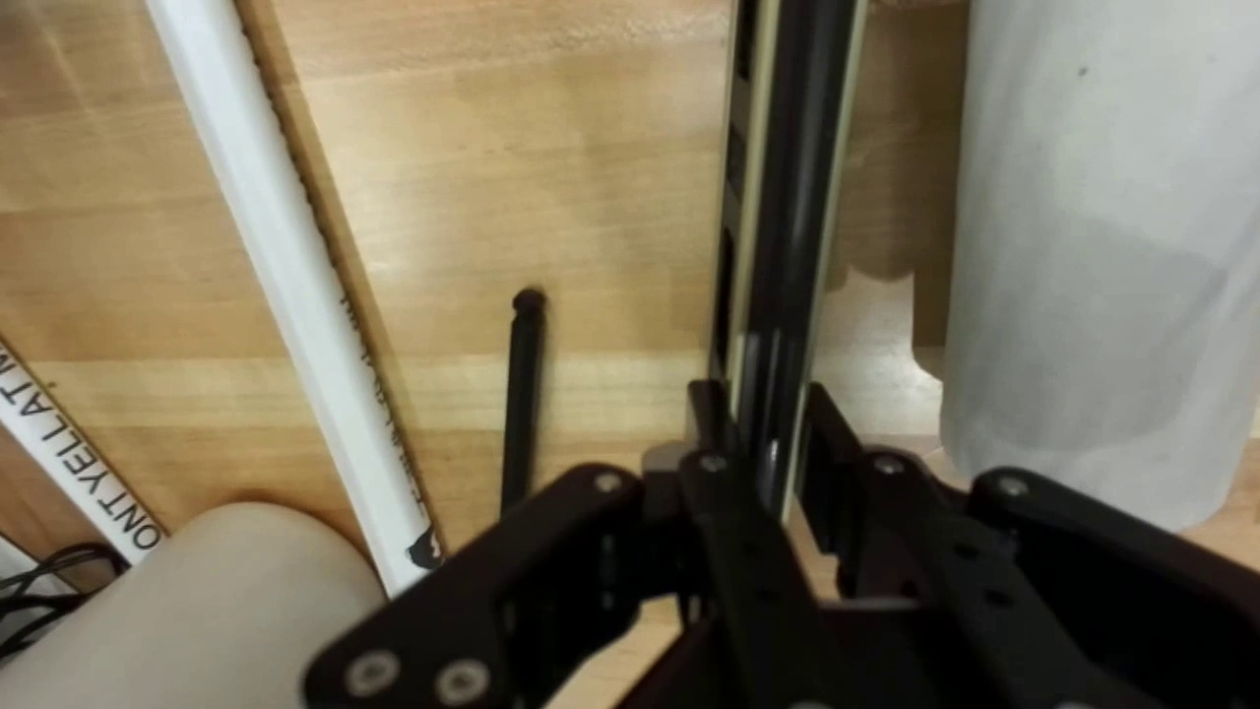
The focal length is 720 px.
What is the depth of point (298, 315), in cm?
20.5
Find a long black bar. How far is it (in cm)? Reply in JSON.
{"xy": [787, 227], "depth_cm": 12.6}
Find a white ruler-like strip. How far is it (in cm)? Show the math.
Location: (295, 285)
Edges: (265, 299), (335, 271)
Size in pixels = sqrt((335 - 265)**2 + (299 - 271)**2) = 75 px
Real size ~ 2.1 cm
Distance from the camera = focal length * real size / size in pixels = 720 * 2.1 / 75 = 20.2 cm
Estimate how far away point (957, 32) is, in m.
0.153
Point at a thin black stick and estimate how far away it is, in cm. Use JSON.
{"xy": [524, 393], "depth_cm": 21.1}
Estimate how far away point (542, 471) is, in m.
0.234
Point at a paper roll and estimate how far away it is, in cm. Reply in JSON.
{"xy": [1112, 265], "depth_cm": 11.5}
